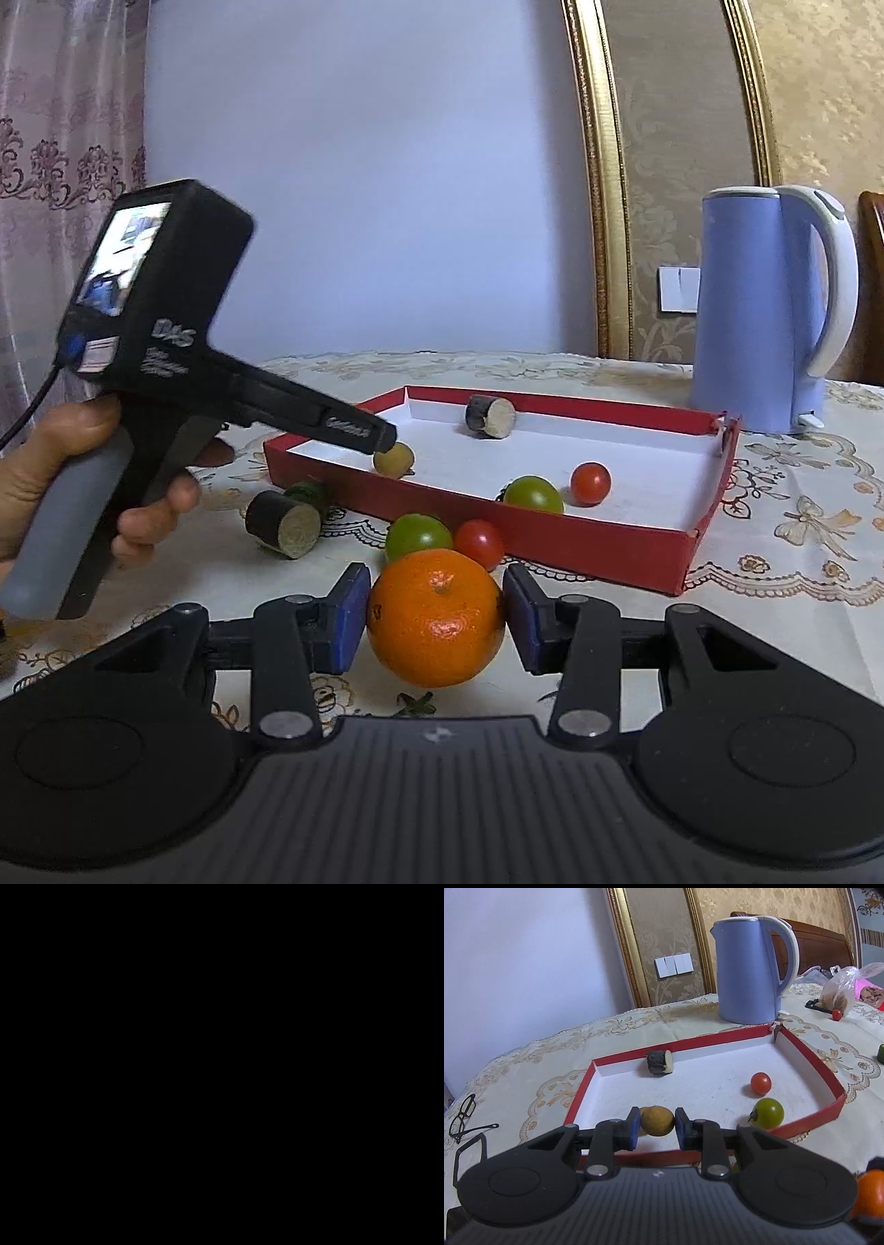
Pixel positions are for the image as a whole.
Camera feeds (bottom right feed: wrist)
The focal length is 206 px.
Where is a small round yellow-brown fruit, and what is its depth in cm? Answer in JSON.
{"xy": [657, 1120], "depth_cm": 13.3}
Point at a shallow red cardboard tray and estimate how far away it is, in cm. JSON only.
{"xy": [829, 1086], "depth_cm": 18.0}
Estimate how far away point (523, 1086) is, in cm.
37.8
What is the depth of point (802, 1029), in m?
0.34
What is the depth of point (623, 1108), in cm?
26.6
